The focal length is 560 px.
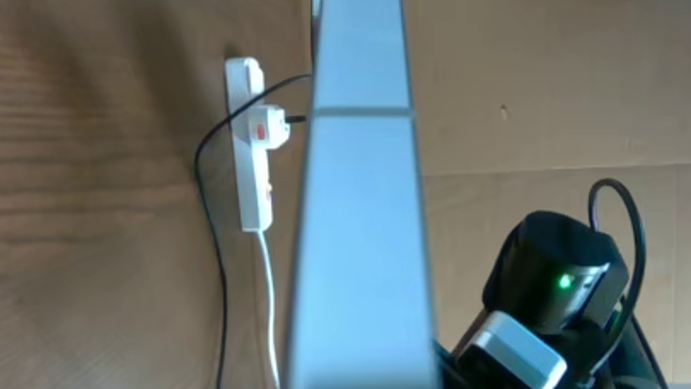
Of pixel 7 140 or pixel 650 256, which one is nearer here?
pixel 7 140

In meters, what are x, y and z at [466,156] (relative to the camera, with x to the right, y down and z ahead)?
(0.225, -0.070, 1.026)

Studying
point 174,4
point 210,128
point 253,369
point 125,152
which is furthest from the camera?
point 253,369

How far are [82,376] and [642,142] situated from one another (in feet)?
3.094

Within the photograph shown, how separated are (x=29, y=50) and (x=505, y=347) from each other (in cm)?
31.4

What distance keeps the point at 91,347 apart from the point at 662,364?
1.020m

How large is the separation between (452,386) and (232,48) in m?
0.499

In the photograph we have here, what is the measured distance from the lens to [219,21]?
633 mm

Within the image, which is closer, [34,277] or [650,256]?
[34,277]

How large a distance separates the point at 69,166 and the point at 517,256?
11.48 inches

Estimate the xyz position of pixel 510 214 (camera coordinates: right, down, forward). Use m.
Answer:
(0.308, 0.037, 1.027)

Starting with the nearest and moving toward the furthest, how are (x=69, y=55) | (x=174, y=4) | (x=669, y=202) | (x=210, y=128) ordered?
1. (x=69, y=55)
2. (x=174, y=4)
3. (x=210, y=128)
4. (x=669, y=202)

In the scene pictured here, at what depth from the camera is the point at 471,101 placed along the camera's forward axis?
3.317 ft

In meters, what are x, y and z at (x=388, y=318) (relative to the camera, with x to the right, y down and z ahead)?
(0.005, 0.014, 0.064)

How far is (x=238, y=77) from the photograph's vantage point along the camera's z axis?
63.9 cm

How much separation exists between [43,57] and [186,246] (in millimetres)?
231

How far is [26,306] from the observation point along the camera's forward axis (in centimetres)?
31.6

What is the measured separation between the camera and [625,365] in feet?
1.203

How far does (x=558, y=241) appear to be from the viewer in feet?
1.118

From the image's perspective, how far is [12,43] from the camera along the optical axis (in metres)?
0.316

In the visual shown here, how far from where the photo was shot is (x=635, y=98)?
956 millimetres

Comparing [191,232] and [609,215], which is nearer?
[191,232]

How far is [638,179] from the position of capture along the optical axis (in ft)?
3.200
